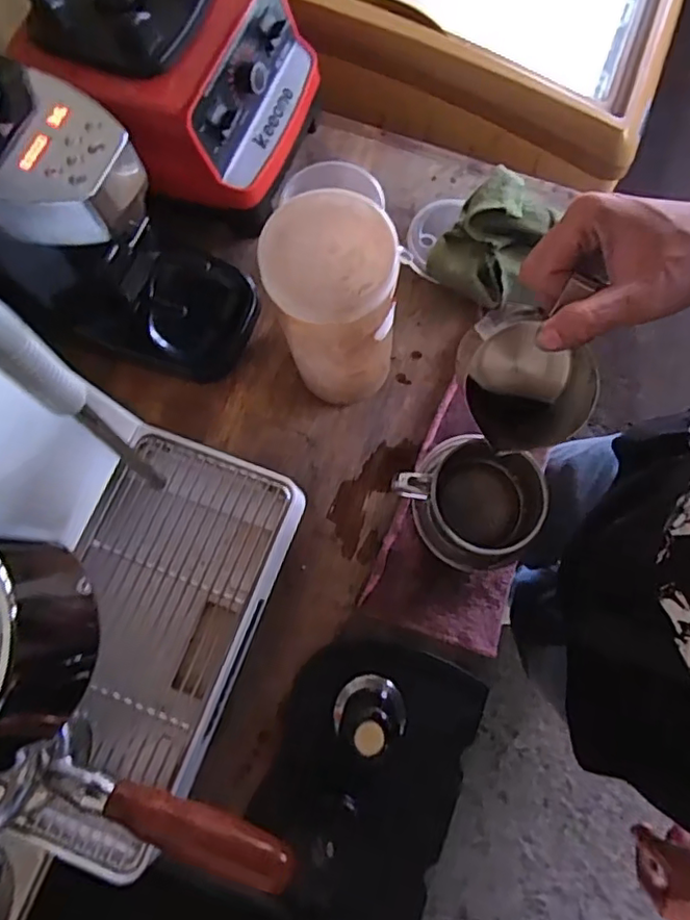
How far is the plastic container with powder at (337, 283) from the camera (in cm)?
49.7
